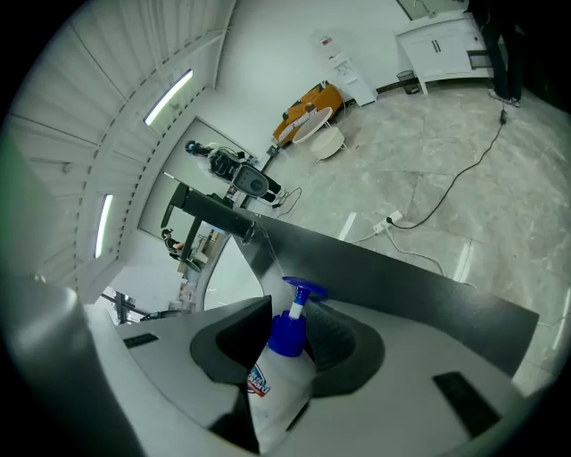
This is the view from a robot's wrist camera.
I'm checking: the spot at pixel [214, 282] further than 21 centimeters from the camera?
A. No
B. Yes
B
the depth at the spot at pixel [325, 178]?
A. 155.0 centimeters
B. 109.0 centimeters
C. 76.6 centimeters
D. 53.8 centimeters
A
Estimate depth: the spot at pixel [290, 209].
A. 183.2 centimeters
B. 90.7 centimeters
A
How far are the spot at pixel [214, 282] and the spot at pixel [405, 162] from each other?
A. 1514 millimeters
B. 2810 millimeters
A
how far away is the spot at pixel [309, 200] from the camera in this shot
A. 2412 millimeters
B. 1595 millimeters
B
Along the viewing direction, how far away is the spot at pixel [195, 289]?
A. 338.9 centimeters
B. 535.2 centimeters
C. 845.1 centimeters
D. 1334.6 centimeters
A
